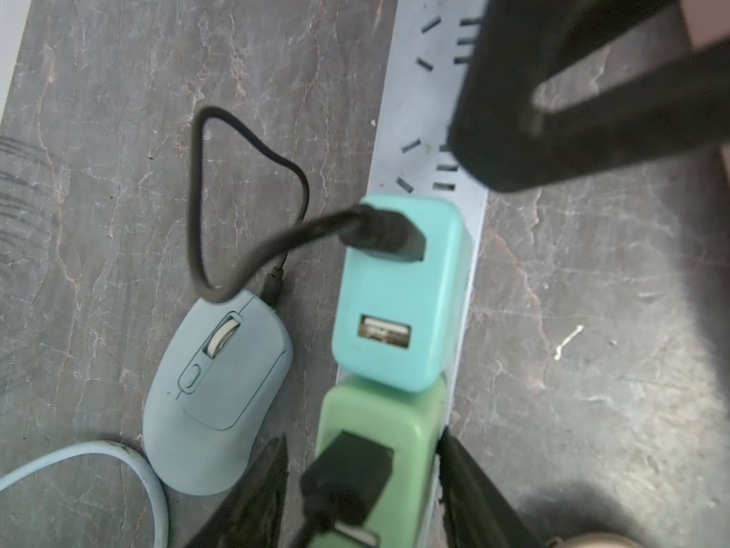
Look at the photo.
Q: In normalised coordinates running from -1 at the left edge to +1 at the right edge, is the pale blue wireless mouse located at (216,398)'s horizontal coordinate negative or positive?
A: negative
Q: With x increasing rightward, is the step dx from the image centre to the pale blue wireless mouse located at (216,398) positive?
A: no
